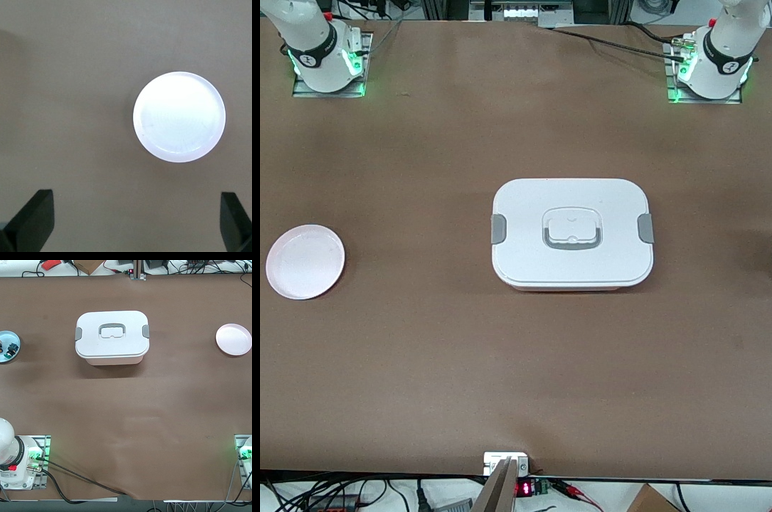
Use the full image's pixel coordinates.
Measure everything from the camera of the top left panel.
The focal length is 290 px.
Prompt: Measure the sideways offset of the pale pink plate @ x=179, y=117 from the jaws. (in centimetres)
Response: 5.8 centimetres to the right.

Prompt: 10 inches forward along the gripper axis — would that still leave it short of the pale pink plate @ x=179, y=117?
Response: Yes.

